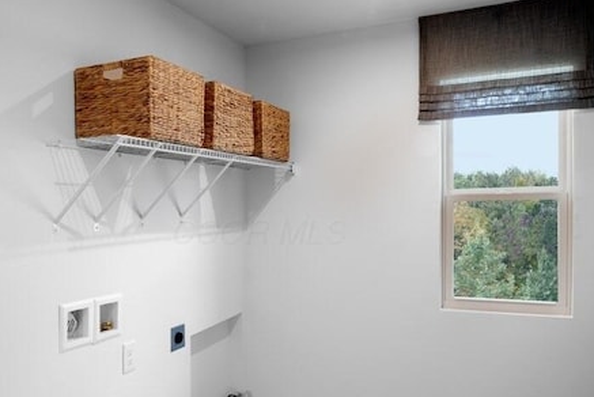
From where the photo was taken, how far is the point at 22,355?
1700 millimetres

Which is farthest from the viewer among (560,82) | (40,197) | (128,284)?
(560,82)

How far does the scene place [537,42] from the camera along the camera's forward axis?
268 centimetres

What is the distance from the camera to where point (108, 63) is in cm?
204

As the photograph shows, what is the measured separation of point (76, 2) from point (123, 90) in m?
0.43

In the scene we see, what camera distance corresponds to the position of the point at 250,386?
10.5ft

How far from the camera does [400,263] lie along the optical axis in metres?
2.90

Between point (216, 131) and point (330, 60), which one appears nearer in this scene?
point (216, 131)

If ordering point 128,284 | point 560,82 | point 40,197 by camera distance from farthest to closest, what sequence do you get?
point 560,82 > point 128,284 > point 40,197

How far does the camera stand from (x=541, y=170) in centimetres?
275

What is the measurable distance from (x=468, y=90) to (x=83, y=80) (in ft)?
6.02

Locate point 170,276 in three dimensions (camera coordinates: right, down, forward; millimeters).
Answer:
(-601, 371, 2494)

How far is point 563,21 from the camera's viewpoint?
8.66 feet

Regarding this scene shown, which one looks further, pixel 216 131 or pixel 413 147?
pixel 413 147

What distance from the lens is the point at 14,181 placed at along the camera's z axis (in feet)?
5.59

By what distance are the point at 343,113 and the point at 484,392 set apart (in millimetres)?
1635

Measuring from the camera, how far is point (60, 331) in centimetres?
186

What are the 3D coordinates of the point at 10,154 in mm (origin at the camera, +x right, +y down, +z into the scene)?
(-935, -145, 1697)

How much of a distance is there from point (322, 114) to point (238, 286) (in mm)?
1110

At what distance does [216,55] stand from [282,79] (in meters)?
0.42

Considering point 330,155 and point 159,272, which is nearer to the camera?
point 159,272

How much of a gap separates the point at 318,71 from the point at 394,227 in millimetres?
981

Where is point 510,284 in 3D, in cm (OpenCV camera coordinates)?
(108, 44, 279)
